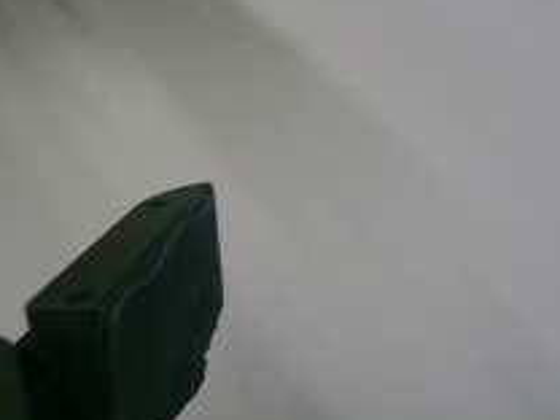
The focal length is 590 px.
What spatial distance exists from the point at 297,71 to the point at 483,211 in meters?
0.10

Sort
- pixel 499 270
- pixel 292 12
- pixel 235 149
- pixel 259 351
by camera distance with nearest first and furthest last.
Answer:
pixel 259 351 < pixel 499 270 < pixel 235 149 < pixel 292 12

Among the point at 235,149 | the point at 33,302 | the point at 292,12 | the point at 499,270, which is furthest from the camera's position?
the point at 292,12

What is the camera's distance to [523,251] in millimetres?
187

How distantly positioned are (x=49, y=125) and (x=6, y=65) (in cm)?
3.5

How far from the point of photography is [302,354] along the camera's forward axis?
15.4cm

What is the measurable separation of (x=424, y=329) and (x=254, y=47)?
143mm

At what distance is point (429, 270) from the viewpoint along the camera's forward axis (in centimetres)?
17.7

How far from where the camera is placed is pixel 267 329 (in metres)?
0.16

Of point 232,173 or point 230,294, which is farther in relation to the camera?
point 232,173

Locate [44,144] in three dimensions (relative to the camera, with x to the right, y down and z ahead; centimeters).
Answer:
(-7.0, -2.1, 19.4)

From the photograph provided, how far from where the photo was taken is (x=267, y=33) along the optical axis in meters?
0.26

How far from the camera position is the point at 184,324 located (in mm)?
86

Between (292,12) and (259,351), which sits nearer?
(259,351)

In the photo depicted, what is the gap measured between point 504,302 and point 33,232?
5.28 inches

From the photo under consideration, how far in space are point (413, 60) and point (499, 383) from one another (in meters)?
0.16

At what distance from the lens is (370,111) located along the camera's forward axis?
0.23m

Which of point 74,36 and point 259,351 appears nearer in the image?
point 259,351

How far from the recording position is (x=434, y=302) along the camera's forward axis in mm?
169

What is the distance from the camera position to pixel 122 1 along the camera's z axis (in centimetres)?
25.8

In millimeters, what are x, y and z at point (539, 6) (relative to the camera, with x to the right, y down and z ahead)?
(157, -124, 329)

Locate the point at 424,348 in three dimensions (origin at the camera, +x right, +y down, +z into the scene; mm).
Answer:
(40, 38, 158)

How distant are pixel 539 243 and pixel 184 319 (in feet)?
0.48
